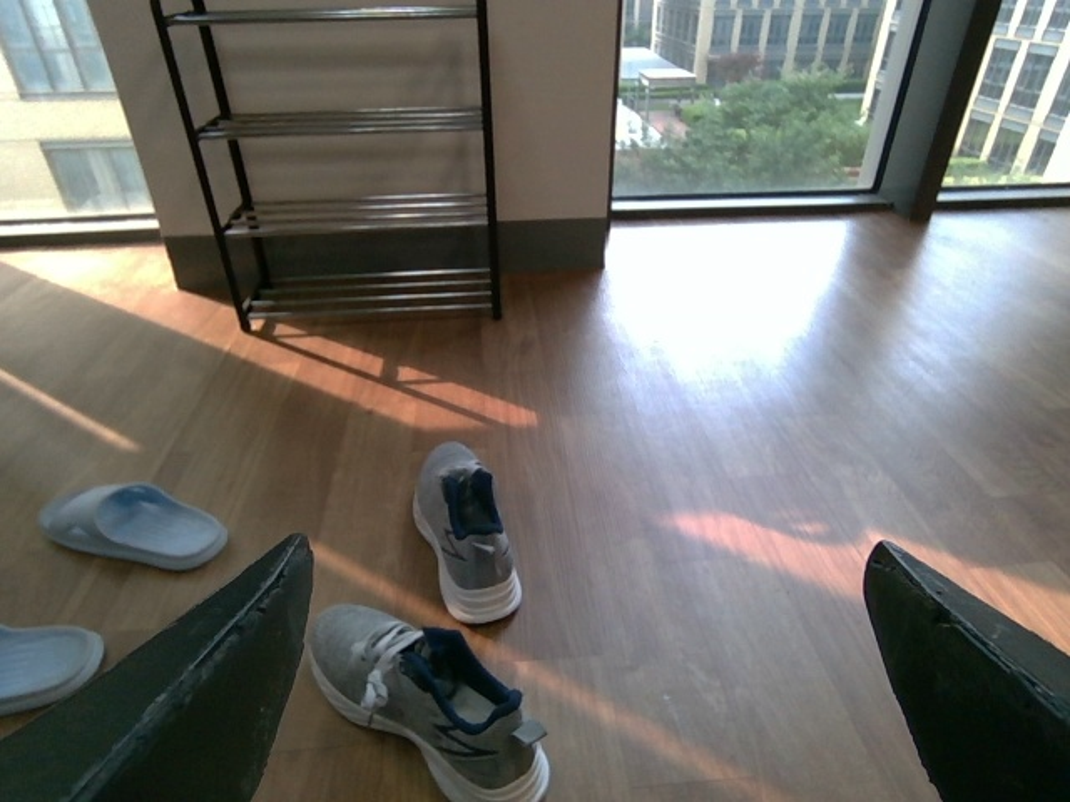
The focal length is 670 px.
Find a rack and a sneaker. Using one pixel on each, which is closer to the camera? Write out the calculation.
Rack: at (254, 221), depth ≈ 135.0 cm
Sneaker: at (455, 510), depth ≈ 66.3 cm
Compare the depths: 66.3 < 135.0
Closer to the camera: sneaker
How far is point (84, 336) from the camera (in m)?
1.225
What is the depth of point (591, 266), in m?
1.500
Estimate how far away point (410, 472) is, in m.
0.906
